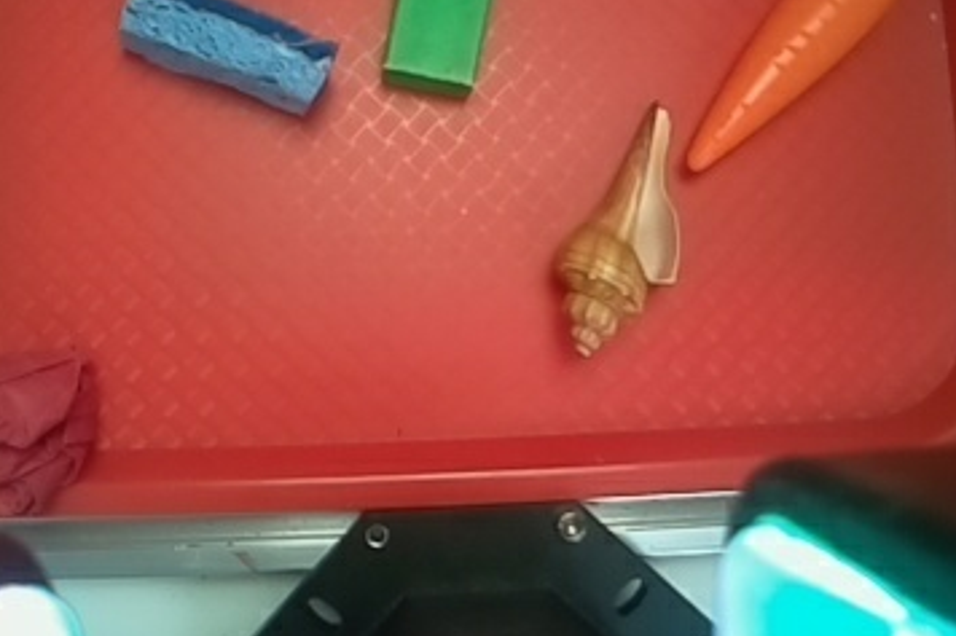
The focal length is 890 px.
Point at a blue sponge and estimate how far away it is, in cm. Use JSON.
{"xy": [226, 44], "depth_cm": 27.9}
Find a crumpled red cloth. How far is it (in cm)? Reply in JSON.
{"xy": [17, 422], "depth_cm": 26.5}
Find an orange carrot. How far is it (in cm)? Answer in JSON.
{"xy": [820, 44], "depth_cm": 28.5}
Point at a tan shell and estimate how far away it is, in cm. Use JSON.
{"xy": [627, 237], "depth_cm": 27.4}
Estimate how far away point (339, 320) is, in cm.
29.3
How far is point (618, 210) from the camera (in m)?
0.279
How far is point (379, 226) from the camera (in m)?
0.295
